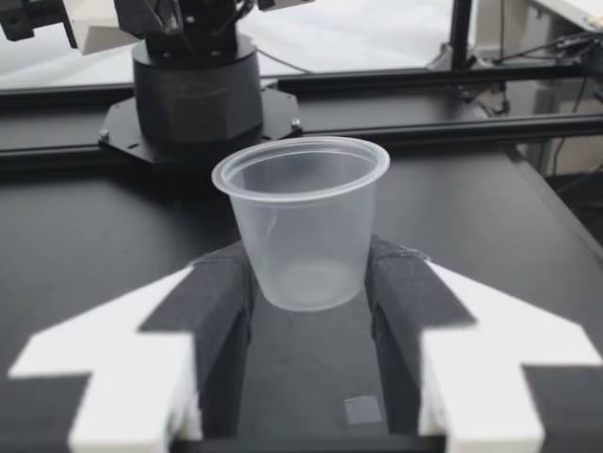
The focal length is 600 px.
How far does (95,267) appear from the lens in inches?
17.52

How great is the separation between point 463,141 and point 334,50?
1.090ft

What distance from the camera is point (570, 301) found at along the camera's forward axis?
0.401 metres

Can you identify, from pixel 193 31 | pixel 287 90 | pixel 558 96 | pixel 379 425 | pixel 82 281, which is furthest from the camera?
pixel 558 96

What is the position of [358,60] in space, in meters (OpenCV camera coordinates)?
(0.053, -0.226, 0.837)

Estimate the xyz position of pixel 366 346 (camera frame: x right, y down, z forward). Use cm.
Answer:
(2.9, 7.6, 37.2)

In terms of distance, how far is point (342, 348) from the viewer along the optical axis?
1.219ft

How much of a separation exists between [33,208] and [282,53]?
0.463 metres

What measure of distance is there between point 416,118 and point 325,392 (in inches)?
15.19

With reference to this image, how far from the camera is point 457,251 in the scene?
450 mm

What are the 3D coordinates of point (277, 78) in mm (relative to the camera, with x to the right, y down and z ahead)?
(-52, -176, 731)

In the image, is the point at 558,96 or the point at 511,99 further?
the point at 558,96

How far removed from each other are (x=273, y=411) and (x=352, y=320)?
0.084 m

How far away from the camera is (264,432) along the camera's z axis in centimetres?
32.5

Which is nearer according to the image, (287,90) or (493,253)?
(493,253)

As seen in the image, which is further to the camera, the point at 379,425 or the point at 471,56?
the point at 471,56

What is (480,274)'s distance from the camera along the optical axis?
0.427m

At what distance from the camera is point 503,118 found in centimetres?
62.5

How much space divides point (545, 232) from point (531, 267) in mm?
49

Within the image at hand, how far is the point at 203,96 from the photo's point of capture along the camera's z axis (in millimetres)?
548

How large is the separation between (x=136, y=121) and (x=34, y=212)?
14.4cm

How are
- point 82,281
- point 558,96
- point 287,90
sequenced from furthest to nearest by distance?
point 558,96 > point 287,90 > point 82,281

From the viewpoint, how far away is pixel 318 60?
846 mm
